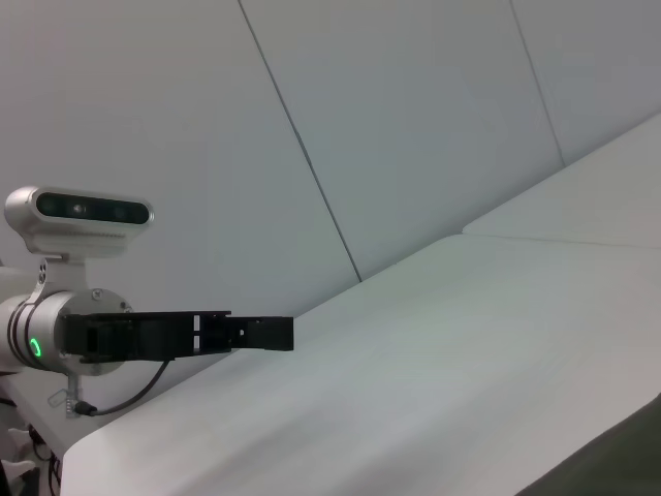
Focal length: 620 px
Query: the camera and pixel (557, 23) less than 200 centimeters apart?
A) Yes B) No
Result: A)
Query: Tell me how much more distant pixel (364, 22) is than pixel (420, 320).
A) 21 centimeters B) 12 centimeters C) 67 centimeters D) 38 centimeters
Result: A)
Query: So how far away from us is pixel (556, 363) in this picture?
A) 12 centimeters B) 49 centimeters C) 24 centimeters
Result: B)
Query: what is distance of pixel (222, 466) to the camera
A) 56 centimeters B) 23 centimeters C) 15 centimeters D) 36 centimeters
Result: A)
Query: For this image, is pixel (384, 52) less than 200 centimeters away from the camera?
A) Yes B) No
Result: A)
